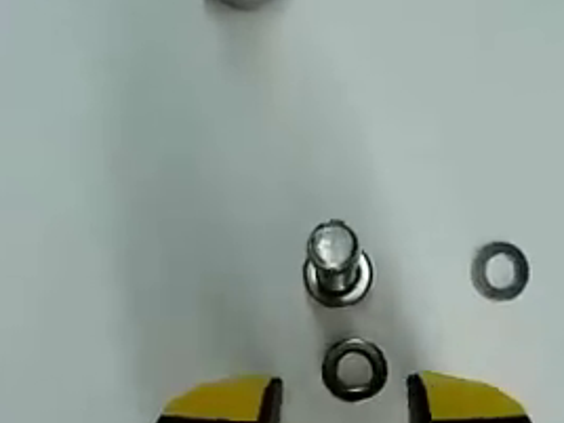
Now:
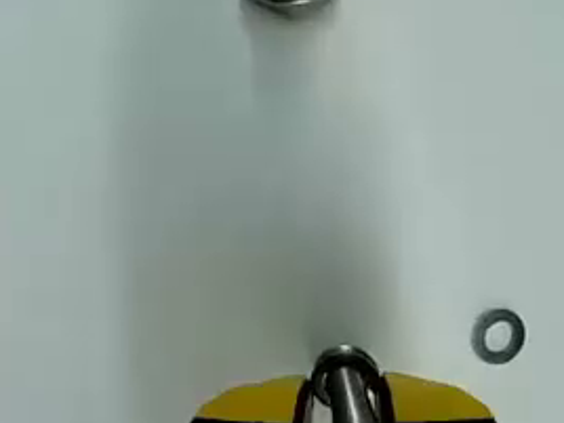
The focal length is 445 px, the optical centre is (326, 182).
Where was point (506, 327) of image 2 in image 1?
[507, 260]
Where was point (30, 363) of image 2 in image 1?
[23, 366]
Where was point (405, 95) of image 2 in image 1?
[363, 58]
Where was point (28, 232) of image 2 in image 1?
[19, 234]
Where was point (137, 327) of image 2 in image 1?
[126, 311]
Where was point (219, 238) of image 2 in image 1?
[201, 210]
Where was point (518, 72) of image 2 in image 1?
[469, 25]
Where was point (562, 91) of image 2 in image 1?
[516, 36]
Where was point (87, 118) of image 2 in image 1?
[71, 122]
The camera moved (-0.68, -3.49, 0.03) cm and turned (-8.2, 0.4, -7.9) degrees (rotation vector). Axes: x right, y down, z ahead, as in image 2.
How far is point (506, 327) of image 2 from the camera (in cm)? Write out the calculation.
Match in image 1: (507, 260)
Lens distortion: too large to triangulate
Depth ≈ 13.7 cm
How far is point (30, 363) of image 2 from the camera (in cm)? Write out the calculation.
Match in image 1: (23, 366)
Lens distortion: too large to triangulate
Depth ≈ 13.0 cm
